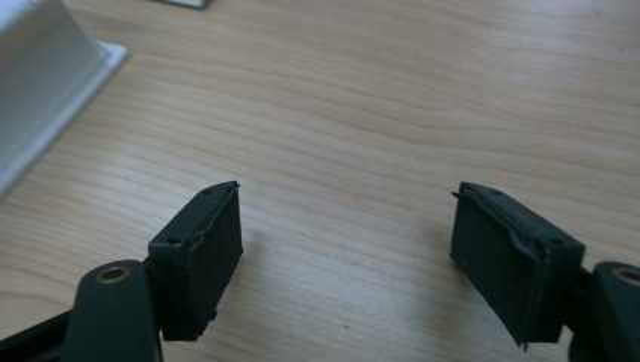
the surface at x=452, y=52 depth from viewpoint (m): 0.158
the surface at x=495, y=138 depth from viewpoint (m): 0.134
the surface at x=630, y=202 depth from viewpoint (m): 0.119
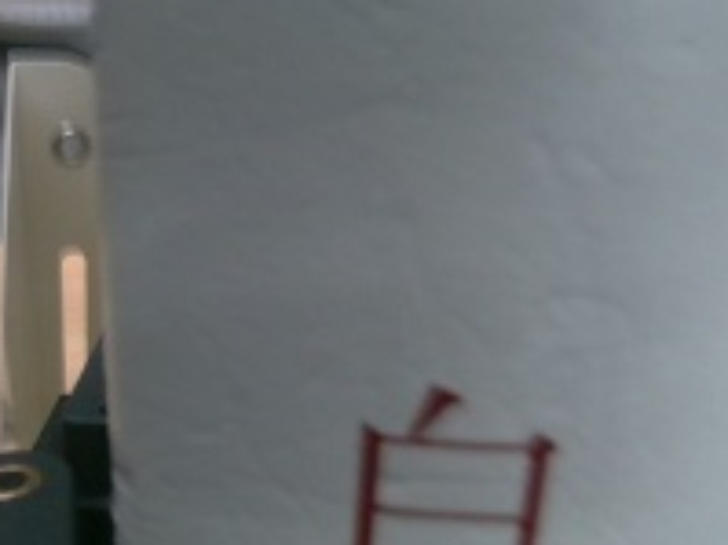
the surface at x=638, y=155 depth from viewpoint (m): 0.052
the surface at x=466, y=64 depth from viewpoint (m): 0.050
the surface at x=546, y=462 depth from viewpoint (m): 0.058
